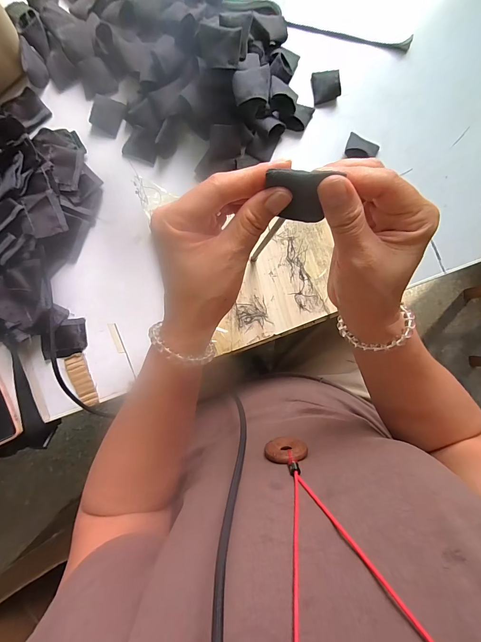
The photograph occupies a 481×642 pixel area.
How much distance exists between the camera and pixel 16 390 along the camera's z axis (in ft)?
1.237

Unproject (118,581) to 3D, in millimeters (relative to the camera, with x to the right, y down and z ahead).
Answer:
(-84, 179, 206)

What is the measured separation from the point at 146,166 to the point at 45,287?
203 millimetres

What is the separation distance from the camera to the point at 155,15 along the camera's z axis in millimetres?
388

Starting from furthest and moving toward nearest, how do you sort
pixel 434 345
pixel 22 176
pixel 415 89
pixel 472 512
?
1. pixel 434 345
2. pixel 415 89
3. pixel 22 176
4. pixel 472 512

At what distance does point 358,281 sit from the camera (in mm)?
199

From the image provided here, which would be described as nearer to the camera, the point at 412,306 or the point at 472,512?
the point at 472,512

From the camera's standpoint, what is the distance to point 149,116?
0.382 meters

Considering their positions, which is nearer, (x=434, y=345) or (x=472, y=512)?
(x=472, y=512)

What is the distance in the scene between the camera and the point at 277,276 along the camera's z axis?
15.20 inches

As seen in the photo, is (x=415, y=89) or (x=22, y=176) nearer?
(x=22, y=176)

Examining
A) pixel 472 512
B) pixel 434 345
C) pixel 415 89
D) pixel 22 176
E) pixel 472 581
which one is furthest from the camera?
pixel 434 345

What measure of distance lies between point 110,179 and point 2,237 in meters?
0.146

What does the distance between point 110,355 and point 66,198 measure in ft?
0.675

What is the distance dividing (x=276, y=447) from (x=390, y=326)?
0.142m

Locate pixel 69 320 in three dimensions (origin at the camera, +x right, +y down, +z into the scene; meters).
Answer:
(-0.216, 0.000, 0.379)

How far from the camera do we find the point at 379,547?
18.3 cm

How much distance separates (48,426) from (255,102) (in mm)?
477

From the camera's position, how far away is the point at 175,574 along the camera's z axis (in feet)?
0.654

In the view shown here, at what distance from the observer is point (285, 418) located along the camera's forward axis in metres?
0.339

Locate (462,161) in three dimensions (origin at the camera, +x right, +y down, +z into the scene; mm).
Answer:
(318, -229, 431)

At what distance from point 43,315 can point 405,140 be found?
53.4 centimetres

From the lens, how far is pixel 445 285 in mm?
1211
